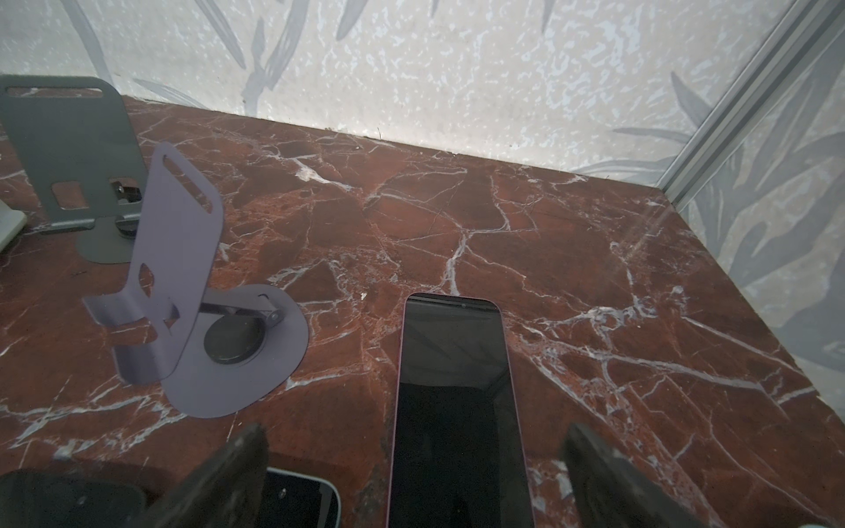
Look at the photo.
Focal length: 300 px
- Is the phone at 453,366 sitting left or right of the fingertips?
- right
- Would the jaws have to travel up or down in the wrist-cam image to be aimed directly at the dark grey stand at 67,150?
- up
- Sideways move to line up with the dark grey stand at 67,150, please.
- left: 8.2 in
- What's the depth to the lavender stand at 179,273?
- 4.9 in
